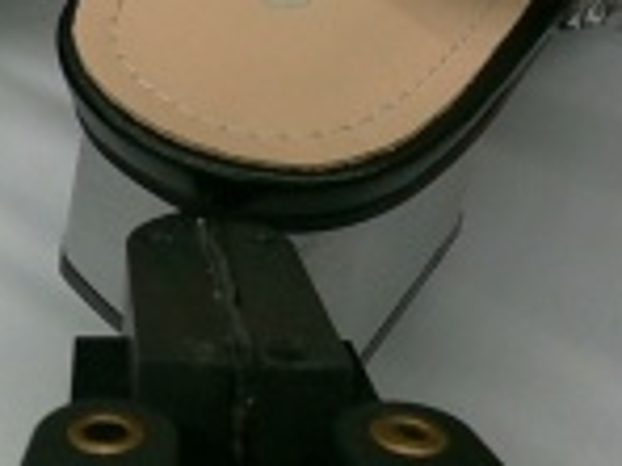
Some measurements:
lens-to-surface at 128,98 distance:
9.1 centimeters
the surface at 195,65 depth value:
9.5 centimeters
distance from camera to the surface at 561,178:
19.4 centimeters
